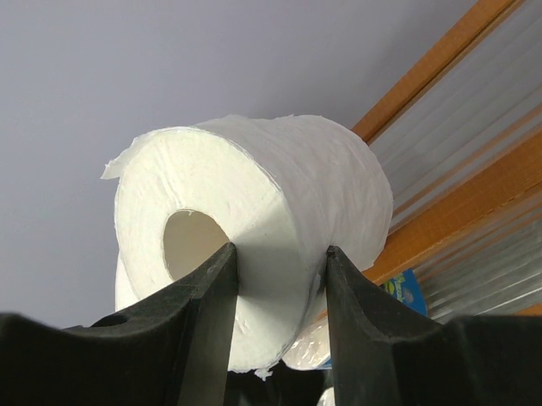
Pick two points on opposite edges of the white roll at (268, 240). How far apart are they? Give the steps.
Actual size ≈ 13.4 cm
Opposite edges: (121, 257), (387, 228)
Apparent size = sqrt((387 - 121)^2 + (257 - 228)^2) = 268 px
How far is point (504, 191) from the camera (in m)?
0.170
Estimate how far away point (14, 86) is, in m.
0.269
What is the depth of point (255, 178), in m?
0.128
